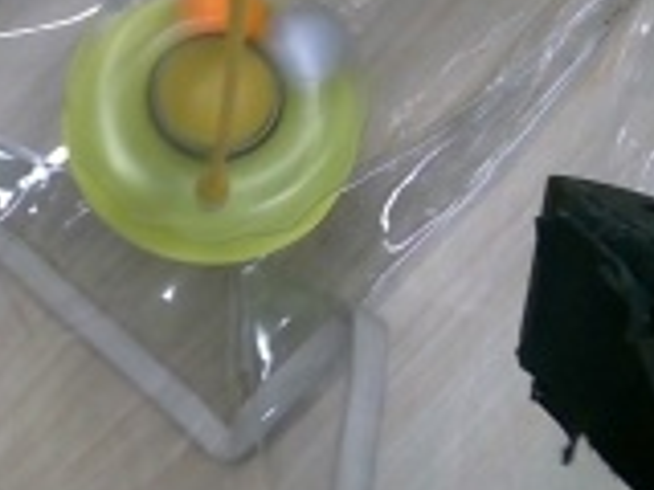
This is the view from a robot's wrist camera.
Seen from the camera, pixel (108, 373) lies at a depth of 287 millimetres.
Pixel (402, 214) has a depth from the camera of 305 millimetres.
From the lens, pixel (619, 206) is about 95 millimetres away.
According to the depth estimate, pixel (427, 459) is 302 millimetres from the camera.
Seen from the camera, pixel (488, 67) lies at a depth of 314 millimetres.
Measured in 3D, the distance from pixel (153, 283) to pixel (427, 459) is 103 millimetres.
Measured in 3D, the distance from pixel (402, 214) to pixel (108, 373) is 110 millimetres.
